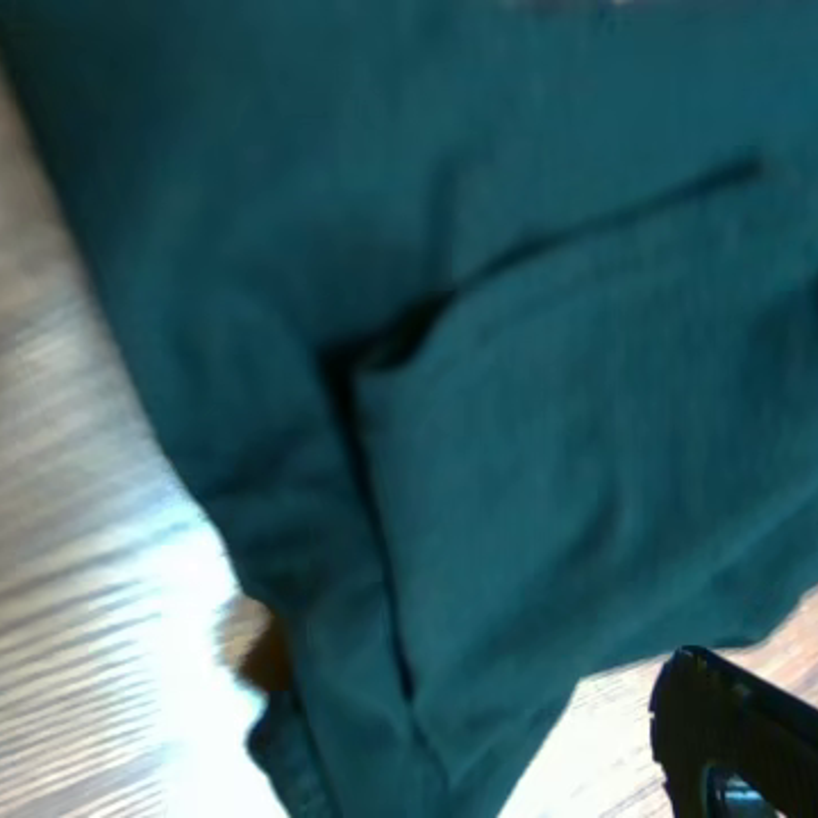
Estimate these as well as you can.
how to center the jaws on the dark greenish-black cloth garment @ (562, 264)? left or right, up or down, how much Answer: Right 65 mm and up 22 mm.
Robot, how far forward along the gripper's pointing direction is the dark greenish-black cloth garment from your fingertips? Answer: 116 mm.
